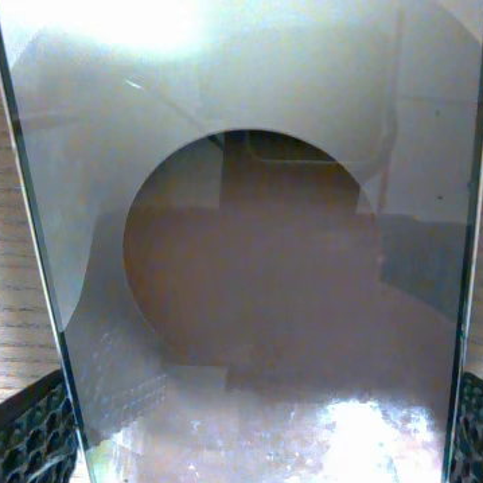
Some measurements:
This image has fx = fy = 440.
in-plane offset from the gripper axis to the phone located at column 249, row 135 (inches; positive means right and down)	(-0.1, -2.2)
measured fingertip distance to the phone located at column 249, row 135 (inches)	2.2
